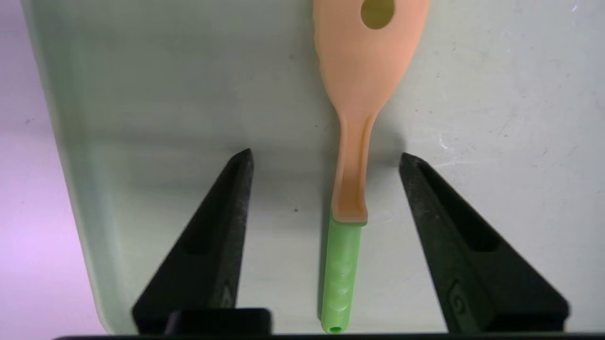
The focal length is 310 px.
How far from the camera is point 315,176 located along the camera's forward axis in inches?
5.13

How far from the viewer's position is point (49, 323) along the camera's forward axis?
15.8 centimetres

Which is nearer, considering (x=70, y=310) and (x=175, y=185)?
(x=175, y=185)

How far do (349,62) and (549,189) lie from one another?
0.370ft

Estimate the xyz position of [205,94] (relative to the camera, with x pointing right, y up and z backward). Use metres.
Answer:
(-0.036, 0.030, -0.115)

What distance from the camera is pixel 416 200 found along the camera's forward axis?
116 mm

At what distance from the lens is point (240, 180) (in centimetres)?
11.1

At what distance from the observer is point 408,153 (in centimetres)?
12.3

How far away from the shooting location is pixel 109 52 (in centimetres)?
10.8

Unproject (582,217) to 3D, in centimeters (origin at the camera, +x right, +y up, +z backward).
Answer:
(13.4, -2.2, -14.4)

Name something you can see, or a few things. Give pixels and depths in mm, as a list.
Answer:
- green handle (340,274): 141 mm

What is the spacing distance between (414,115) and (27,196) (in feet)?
0.549

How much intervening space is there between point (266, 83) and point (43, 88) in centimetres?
8.4

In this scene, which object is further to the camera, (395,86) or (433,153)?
(433,153)

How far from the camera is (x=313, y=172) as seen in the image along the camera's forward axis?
130mm

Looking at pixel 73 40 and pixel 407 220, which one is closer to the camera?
pixel 73 40

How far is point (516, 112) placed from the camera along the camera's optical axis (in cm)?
12.3

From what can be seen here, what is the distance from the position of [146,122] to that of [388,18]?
0.316 ft
